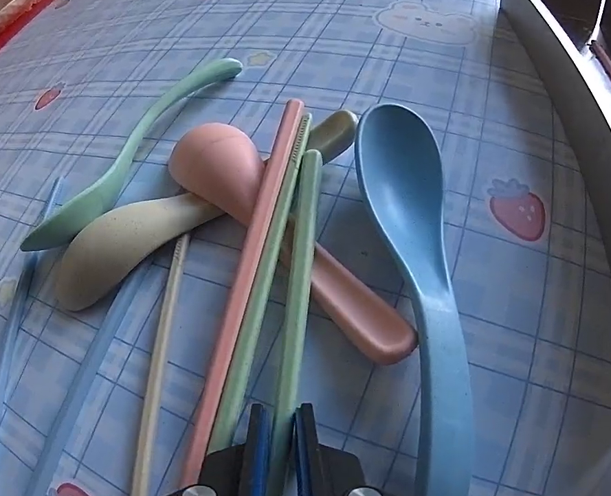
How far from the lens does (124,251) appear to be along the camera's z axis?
0.518 ft

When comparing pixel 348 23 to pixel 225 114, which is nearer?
pixel 225 114

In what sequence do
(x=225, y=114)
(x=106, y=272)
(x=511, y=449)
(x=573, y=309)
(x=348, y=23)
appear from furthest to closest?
(x=348, y=23) → (x=225, y=114) → (x=106, y=272) → (x=573, y=309) → (x=511, y=449)

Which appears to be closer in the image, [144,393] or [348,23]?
[144,393]

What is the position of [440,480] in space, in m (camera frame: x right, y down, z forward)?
(0.038, 0.061, 0.098)

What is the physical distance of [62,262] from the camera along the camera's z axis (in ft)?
0.536

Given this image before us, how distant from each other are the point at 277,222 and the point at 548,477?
129mm

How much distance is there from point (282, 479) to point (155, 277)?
9.6 centimetres

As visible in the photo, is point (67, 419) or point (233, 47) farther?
point (233, 47)

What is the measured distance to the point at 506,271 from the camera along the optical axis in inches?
5.66

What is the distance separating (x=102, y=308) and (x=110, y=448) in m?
0.060

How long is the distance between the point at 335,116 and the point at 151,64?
0.533 feet

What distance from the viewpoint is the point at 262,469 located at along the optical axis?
0.276ft

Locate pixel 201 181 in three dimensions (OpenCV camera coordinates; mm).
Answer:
(-42, -28, 169)

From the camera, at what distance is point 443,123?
18.7cm

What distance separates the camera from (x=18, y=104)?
286 millimetres

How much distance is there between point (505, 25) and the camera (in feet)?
0.760

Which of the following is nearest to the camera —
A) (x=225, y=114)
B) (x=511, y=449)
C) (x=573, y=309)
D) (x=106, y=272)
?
(x=511, y=449)

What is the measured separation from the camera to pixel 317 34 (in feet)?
0.799

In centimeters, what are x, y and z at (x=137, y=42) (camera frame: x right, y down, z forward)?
(-12.6, -16.5, 28.4)

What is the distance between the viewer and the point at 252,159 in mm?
170

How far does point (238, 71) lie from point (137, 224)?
0.116 m

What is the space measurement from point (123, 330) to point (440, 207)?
132 mm
